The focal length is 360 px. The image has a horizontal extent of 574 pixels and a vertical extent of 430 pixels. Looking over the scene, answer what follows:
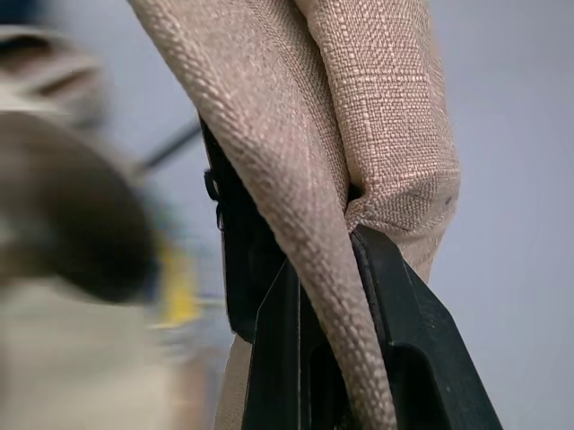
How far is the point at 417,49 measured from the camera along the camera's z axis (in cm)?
8.9

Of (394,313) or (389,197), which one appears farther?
(389,197)

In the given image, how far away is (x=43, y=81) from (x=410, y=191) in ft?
3.262

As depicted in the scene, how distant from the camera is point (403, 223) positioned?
3.69 inches

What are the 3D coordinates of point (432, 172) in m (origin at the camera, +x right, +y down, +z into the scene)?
(0.039, -0.011, 0.091)

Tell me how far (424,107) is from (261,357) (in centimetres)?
7.2

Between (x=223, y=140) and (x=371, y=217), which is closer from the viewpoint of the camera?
(x=223, y=140)

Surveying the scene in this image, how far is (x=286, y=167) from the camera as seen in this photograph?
0.199 feet

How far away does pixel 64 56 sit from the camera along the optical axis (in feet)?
2.751

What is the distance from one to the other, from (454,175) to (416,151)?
0.054 feet

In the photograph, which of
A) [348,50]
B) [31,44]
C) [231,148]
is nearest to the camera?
[231,148]

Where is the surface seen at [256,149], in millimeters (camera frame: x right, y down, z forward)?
(-4, -11, 58)

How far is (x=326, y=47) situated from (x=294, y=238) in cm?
5.3

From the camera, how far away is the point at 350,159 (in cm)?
8.9

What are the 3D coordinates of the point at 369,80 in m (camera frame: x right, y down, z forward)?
(0.022, -0.033, 0.087)

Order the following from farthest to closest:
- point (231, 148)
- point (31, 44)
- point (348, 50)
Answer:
point (31, 44) → point (348, 50) → point (231, 148)

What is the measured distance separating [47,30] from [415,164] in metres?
1.069

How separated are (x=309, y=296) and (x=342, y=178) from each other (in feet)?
0.127

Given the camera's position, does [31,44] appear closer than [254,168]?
No

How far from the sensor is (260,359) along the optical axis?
2.27 inches

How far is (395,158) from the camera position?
0.087m

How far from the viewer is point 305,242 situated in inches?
2.38

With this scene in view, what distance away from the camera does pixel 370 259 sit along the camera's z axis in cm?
7.2
